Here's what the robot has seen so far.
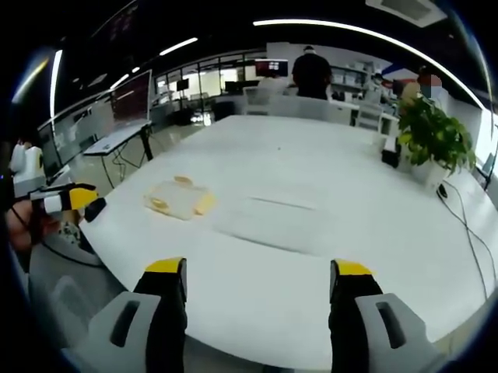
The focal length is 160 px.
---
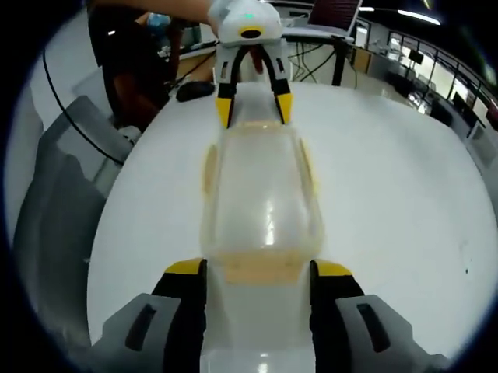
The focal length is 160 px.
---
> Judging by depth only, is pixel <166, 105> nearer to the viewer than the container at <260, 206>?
No
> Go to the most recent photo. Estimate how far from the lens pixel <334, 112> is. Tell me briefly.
In camera coordinates, pixel <334, 112> has a depth of 25.7 cm.
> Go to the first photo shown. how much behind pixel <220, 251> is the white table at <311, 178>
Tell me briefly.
The white table at <311, 178> is farther from the camera than pixel <220, 251> by 16.7 cm.
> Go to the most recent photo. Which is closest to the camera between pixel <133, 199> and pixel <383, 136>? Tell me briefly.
Checking pixel <133, 199> against pixel <383, 136>, the one with less depth is pixel <133, 199>.
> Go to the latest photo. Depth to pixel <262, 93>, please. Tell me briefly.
The estimated depth of pixel <262, 93> from the camera is 30.6 cm.
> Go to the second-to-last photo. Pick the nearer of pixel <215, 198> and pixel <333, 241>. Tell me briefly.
Between pixel <215, 198> and pixel <333, 241>, the one closer to the camera is pixel <333, 241>.
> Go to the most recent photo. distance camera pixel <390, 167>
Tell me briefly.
Relative to the camera, pixel <390, 167> sits at a depth of 17.9 cm.
